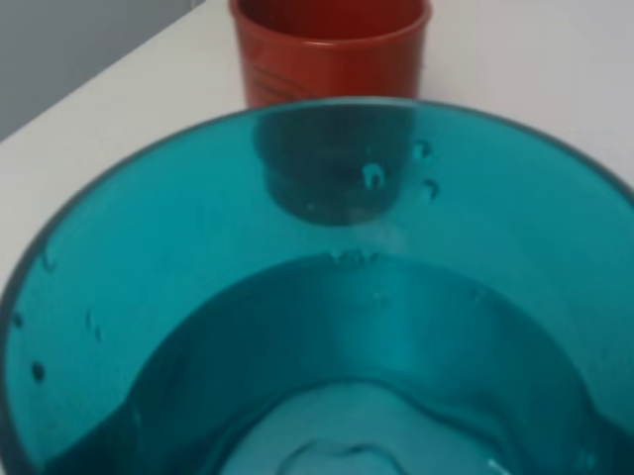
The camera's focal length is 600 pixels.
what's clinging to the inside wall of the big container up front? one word Droplets
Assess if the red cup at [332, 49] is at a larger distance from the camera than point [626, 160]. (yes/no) No.
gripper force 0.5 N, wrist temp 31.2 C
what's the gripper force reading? The gripper force is 0.5 N.
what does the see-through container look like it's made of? Clear tinted plastic or glass
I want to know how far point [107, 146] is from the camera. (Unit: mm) Approx. 344 mm.
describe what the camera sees A close-up of a transparent teal cup or bowl with water droplets on its side, with a red cup behind it on a white surface.
